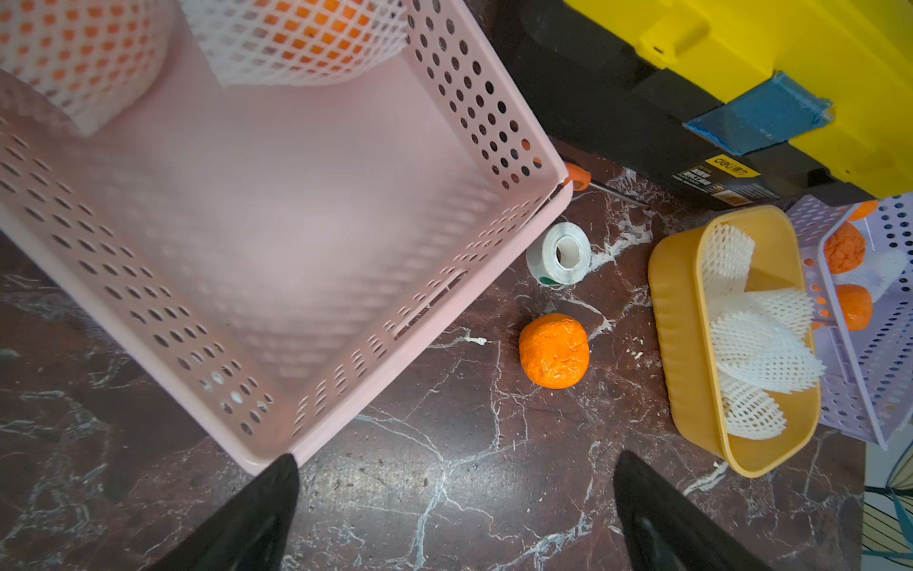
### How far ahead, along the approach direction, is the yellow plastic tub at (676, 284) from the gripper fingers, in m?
About 0.221 m.

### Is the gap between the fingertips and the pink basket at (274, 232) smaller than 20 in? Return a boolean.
True

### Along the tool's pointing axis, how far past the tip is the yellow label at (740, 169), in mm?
About 250 mm.

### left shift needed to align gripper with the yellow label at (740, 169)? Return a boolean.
False

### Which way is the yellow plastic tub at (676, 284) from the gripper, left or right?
Right.

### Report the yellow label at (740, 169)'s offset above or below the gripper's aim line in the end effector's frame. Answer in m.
0.043 m up.

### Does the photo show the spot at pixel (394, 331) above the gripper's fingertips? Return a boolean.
True.

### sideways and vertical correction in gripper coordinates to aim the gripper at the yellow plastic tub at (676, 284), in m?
0.220 m to the right, then 0.055 m down.

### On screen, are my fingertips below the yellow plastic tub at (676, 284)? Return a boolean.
True.

